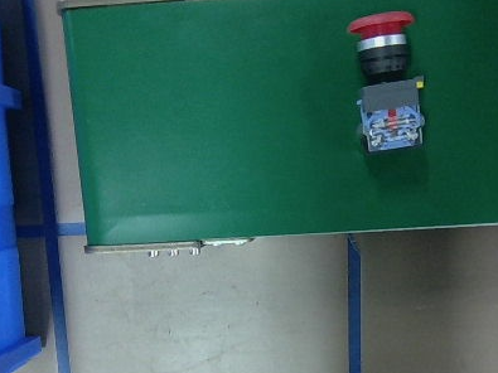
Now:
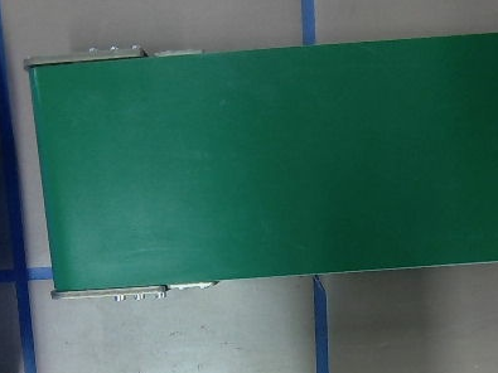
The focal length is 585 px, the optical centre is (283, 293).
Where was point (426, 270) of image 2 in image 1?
[464, 231]
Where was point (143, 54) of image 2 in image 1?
out of view
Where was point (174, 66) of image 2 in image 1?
[212, 11]
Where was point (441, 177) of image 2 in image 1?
[488, 131]
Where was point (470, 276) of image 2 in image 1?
out of view
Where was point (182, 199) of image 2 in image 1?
[218, 152]
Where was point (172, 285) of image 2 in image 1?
[206, 241]
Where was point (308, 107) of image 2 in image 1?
[351, 56]
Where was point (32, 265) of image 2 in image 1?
[62, 220]
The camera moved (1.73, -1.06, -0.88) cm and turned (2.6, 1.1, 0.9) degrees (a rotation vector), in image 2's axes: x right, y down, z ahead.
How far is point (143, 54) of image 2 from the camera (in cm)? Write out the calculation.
Same point in image 1: out of view, so can't triangulate
Depth ≈ 38.6 cm
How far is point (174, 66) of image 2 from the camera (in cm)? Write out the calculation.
Same point in image 1: (212, 11)
Lens distortion: small
Corrected for the turn = (212, 11) rotated by (-2.6, -1.1, -0.9) degrees = (198, 44)
Disparity in x = 198 - 174 = 24 px
Pixels from centre = 198 - 283 = -85 px
Depth = (focal length · move right - pixels from centre · move ahead) / disparity = (585 · 1.73 - (-85) · (-0.88)) / 24 = (1012.05 - 74.8) / 24 = 937.25 / 24 = 39.1 cm
